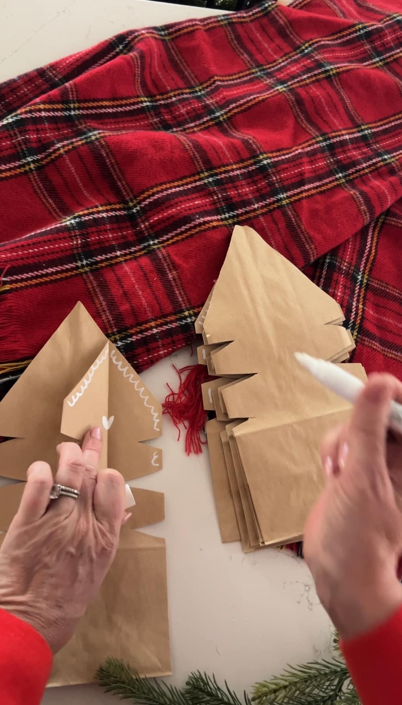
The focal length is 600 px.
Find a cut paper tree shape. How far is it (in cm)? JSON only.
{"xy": [269, 390], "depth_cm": 46.5}
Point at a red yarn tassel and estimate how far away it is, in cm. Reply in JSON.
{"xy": [189, 405], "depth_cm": 47.1}
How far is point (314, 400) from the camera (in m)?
0.464
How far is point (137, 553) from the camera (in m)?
0.427
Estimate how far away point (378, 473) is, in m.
0.304
